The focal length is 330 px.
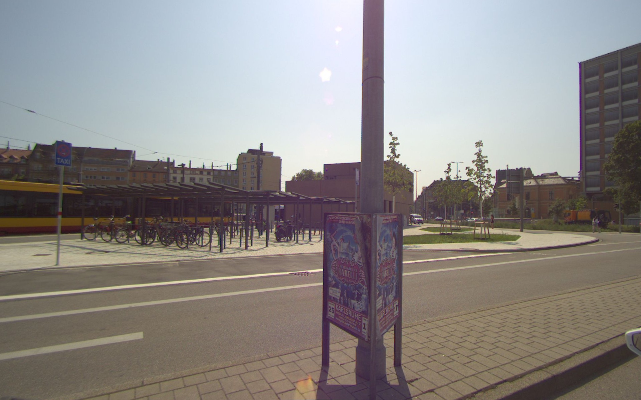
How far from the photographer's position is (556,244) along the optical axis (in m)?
15.4

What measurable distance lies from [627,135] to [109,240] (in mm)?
67043

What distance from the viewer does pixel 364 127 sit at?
263 centimetres

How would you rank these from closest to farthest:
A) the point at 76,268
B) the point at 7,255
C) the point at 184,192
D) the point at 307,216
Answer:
the point at 76,268 < the point at 7,255 < the point at 184,192 < the point at 307,216

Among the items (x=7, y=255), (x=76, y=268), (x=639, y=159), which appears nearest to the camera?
(x=76, y=268)

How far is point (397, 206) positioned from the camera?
40.8 m

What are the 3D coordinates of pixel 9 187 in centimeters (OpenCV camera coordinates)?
(-1854, -87, 1944)

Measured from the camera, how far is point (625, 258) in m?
10.4

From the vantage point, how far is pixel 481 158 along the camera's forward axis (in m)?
20.6

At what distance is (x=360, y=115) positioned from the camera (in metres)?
2.64

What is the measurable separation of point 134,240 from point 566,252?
17822 mm

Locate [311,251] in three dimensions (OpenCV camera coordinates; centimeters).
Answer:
(-42, 175, 1208)

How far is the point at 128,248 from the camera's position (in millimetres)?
12832

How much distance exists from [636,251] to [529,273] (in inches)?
320

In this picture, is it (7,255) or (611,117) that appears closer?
(7,255)

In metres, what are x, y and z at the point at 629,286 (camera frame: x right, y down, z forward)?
(5.50, 1.44, 5.90)

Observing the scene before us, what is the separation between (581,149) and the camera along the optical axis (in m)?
79.2

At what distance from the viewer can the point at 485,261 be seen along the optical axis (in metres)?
9.93

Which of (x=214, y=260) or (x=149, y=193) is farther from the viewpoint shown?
(x=149, y=193)

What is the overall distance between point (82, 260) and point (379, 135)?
10219 millimetres

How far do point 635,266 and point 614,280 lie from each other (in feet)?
11.9

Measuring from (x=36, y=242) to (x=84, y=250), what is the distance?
4013mm

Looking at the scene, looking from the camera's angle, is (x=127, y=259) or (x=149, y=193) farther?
(x=149, y=193)
